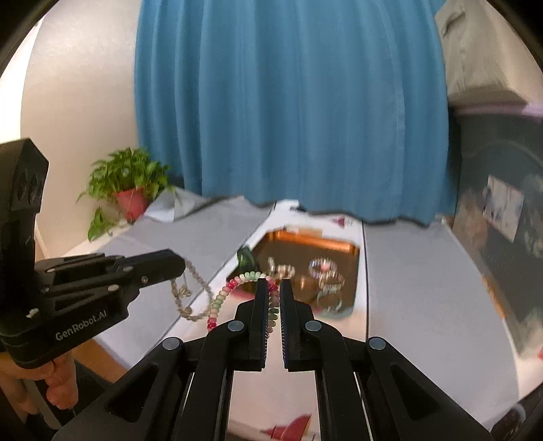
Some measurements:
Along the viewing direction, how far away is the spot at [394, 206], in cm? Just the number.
56.2
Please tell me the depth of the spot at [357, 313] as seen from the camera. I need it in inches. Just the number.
12.9
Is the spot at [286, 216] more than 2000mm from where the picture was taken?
No
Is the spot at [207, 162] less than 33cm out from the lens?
No
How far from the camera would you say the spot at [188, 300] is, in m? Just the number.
0.372
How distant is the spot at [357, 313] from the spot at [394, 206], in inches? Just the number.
15.5
